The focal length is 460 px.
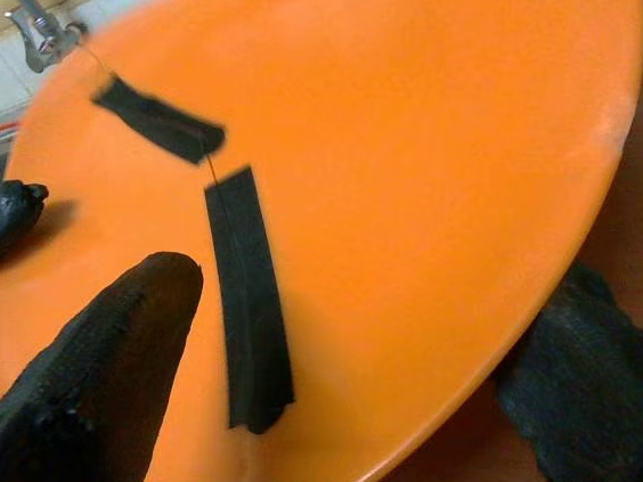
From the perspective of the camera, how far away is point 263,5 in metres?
0.198

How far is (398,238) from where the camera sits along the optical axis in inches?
4.23

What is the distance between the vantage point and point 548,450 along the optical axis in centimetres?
7.4

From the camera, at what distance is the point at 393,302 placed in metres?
0.099

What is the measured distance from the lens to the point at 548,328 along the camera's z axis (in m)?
0.072

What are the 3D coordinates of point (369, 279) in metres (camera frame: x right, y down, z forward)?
(0.011, 0.009, 0.107)

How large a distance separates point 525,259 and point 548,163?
0.067ft

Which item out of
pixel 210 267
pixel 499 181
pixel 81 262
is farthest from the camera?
pixel 81 262

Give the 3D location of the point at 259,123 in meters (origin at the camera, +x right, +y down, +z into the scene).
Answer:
(-0.023, -0.043, 0.164)

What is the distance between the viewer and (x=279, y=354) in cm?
10.7

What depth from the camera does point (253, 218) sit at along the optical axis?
137mm

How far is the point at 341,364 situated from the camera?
9.8cm

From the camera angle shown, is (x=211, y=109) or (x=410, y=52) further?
(x=211, y=109)

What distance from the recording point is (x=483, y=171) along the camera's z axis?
0.325 feet

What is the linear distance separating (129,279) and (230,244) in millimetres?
56

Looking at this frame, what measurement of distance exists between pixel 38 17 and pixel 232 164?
485mm

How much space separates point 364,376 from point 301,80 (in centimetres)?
11.3

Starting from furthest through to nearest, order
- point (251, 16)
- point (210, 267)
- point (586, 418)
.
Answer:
point (251, 16) → point (210, 267) → point (586, 418)

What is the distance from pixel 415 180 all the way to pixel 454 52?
0.039 m

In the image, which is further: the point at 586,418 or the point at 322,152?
the point at 322,152

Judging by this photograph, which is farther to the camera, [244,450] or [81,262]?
[81,262]

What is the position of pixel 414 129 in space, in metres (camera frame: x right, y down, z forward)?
(0.024, -0.030, 0.121)

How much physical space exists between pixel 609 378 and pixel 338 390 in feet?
0.156
